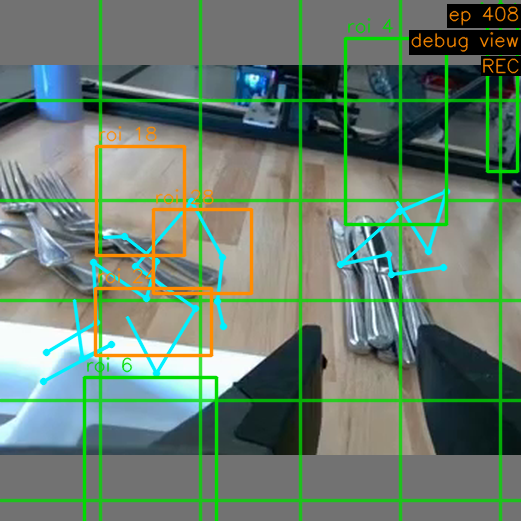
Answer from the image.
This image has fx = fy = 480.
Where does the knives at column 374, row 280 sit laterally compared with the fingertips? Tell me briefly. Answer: Maybe 29mm right.
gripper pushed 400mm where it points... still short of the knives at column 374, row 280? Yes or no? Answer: No.
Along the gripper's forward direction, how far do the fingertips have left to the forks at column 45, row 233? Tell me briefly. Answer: Around 300mm forward.
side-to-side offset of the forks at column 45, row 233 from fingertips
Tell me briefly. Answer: My estimate is 256mm left.
